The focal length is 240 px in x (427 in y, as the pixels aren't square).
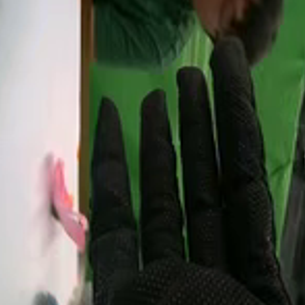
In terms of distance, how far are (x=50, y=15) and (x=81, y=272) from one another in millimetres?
278

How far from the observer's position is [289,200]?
8.131 ft

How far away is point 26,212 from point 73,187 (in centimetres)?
13.0

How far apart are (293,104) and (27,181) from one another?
4.821 ft

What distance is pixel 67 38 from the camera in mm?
338

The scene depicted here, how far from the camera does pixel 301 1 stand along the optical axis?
1.29m

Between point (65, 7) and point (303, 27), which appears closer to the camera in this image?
point (65, 7)

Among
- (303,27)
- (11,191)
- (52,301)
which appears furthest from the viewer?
(303,27)

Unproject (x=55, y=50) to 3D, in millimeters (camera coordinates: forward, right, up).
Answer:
(305, -118, 70)

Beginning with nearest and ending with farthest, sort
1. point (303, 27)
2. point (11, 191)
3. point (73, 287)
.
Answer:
1. point (11, 191)
2. point (73, 287)
3. point (303, 27)

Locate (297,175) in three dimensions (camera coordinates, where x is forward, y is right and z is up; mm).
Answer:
(2403, 1607, -141)

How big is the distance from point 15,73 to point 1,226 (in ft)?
0.26

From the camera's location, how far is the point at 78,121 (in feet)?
1.29

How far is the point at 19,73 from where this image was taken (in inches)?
9.44

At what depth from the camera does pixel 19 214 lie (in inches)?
10.00

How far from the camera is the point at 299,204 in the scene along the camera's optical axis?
7.665 feet

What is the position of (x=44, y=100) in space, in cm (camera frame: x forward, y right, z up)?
(28.9, -12.3, 3.4)

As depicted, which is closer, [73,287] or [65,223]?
[65,223]

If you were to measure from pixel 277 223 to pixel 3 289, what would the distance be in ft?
4.95

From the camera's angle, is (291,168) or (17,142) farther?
(291,168)

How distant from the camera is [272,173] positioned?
1.39 meters

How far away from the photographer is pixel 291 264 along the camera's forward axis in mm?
2383

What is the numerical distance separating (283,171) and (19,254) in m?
1.48
